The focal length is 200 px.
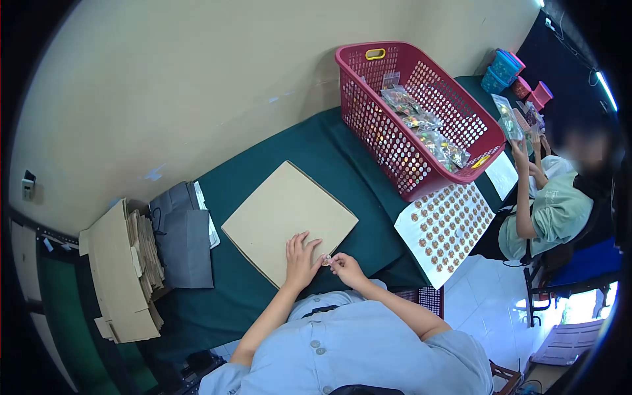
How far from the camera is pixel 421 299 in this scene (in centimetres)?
122.8

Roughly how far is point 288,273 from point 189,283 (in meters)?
0.40

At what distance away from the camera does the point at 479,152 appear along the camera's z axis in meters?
0.56

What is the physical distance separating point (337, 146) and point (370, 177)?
0.17 m

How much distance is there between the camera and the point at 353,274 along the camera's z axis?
0.47 m

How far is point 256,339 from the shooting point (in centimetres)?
35.0

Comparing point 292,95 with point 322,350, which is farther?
point 292,95

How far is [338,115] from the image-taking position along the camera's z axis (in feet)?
2.66

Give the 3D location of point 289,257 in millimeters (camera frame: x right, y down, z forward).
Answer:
(-81, 156, 531)

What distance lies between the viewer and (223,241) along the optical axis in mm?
657

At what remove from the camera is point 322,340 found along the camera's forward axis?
0.808 ft

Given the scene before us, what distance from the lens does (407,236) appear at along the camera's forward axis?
0.64 metres

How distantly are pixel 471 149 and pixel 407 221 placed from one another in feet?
1.31

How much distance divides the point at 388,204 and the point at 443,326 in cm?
44.6

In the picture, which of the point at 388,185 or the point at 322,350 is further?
the point at 388,185

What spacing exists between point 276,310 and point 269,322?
0.121 feet

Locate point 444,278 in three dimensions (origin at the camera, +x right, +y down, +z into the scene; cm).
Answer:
(44.4, 27.7, 58.2)

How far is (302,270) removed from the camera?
0.51 m

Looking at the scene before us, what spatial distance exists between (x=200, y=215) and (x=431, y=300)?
1.47 m

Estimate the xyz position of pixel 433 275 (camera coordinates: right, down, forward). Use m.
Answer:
(0.396, 0.262, 0.588)
